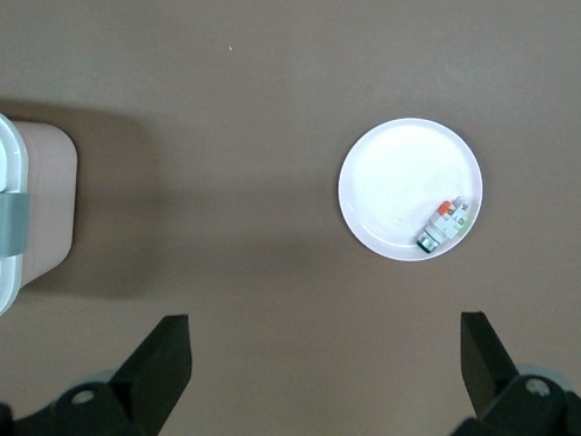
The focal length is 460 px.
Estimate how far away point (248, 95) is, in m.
0.603
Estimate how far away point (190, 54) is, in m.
0.601
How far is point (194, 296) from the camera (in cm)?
62.2
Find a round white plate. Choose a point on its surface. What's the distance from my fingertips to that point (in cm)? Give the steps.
Where the fingertips would meet: at (325, 322), depth ~ 16.4 cm
Round white plate: at (409, 165), depth ~ 60.1 cm
Ahead = object depth - fingertip depth = 60.1 - 16.4 = 43.7 cm
Right of the fingertips ~ 8.1 cm
Down from the fingertips ~ -4.6 cm
Distance = sqrt(ahead**2 + right**2 + down**2) = sqrt(43.7**2 + 8.1**2 + (-4.6)**2) = 44.7 cm
